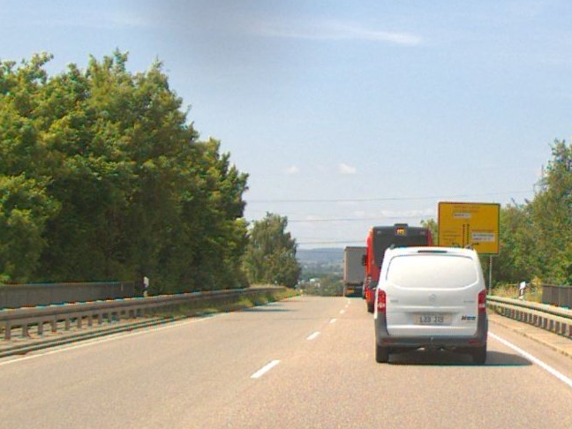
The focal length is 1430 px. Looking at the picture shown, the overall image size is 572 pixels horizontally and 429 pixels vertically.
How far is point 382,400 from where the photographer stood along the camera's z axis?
16.9 meters

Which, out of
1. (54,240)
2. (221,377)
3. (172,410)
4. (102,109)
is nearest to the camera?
(172,410)

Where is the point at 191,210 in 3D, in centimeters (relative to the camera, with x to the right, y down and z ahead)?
(-452, -18, 7058)

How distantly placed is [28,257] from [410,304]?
22.5 metres

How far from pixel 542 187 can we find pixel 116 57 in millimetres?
20593

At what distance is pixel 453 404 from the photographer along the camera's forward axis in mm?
16212

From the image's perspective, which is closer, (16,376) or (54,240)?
(16,376)

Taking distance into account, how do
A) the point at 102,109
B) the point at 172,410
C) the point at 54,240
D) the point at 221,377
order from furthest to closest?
the point at 102,109
the point at 54,240
the point at 221,377
the point at 172,410

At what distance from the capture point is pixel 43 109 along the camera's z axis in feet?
157

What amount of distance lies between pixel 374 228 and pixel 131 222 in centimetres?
1057

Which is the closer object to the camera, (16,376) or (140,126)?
(16,376)

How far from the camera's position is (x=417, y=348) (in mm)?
22389

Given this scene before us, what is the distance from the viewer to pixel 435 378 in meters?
20.2

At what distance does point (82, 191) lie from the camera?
49265 mm

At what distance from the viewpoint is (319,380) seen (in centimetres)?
1981

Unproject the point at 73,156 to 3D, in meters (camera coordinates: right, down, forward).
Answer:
(-7.27, -1.87, 50.90)

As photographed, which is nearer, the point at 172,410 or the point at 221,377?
the point at 172,410

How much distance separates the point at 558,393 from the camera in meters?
17.5

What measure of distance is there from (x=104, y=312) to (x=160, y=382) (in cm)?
1774

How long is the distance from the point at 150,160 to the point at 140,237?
300 cm

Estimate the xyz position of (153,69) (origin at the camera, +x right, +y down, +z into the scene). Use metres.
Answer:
(-5.43, -5.73, 60.75)

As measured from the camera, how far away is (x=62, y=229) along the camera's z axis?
49.6m

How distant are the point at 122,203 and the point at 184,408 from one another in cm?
4074
